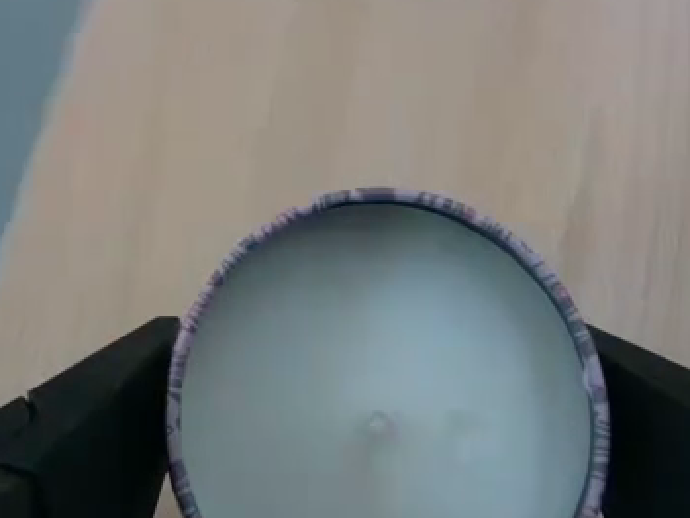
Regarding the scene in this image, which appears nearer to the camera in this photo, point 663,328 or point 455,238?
point 455,238

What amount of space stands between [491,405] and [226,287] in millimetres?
43

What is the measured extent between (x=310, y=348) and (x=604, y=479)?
1.73 inches

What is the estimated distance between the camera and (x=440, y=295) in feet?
0.31

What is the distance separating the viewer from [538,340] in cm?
9.4

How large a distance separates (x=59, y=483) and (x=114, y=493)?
0.01 metres

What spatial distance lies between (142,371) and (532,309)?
0.06 metres

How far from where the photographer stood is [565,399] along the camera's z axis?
0.09 meters

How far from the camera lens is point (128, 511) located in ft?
0.26

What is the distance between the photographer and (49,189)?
17.5 centimetres

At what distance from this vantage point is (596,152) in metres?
0.18

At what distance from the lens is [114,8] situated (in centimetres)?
18.9

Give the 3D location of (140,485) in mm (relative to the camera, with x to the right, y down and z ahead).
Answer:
(-27, 30, 84)

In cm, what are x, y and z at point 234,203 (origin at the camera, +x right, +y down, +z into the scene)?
(-3.1, -1.6, 17.4)

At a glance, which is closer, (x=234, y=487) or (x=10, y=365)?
(x=234, y=487)

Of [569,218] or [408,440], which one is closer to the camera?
[408,440]

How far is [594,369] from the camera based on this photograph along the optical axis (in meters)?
0.09

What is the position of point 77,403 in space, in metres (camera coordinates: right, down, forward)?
(-0.031, 0.016, 0.072)

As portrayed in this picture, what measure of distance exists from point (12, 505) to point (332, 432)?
0.160ft

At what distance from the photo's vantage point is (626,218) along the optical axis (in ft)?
0.57

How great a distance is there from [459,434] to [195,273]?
96mm
